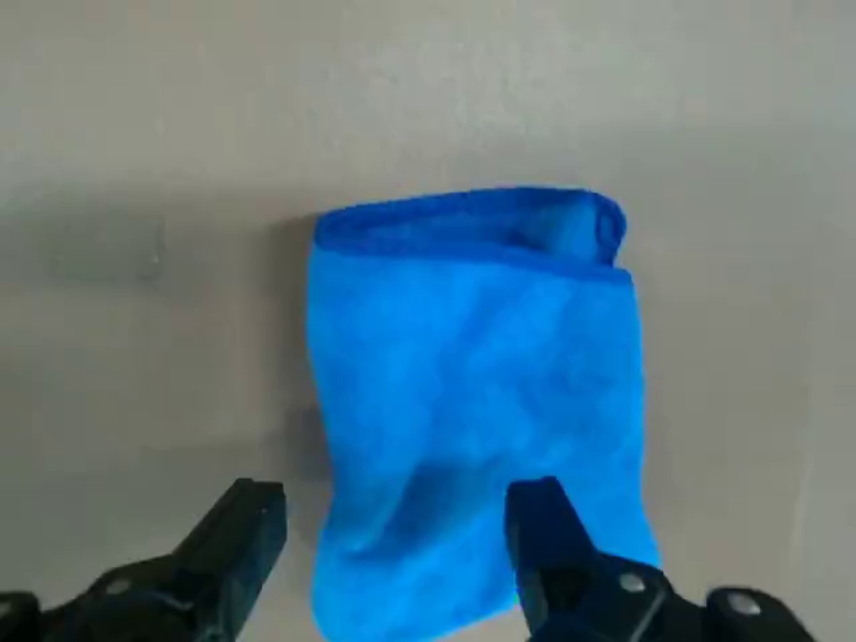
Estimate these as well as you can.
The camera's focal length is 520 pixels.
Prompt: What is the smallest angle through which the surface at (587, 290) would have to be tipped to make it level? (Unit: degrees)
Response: 6

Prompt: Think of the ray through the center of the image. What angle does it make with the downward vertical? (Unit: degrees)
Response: 20

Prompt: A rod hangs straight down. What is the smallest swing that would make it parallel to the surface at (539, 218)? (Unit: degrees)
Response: 51

